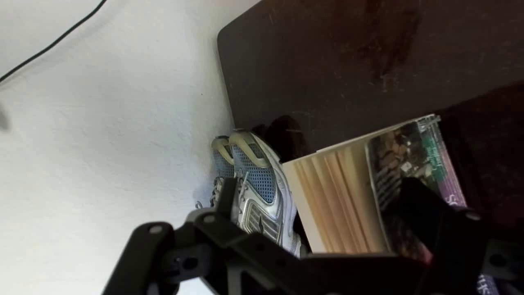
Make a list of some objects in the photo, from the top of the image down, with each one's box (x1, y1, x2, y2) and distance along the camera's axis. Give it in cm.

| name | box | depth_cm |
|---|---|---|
| blue silver sneaker | [229, 131, 302, 257] | 44.5 |
| blue silver sneaker | [196, 136, 234, 209] | 54.4 |

